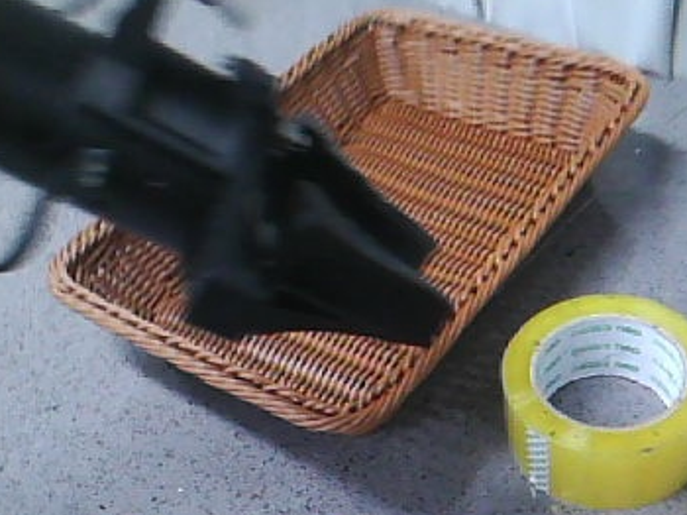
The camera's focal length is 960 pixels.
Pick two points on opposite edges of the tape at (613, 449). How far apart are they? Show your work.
True size ≈ 12.0 cm
Edges: (612, 295), (612, 508)
Size in pixels = 508 - 295 = 213 px
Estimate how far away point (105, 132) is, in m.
0.30
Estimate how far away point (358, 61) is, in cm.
71.0
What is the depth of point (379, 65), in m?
0.72
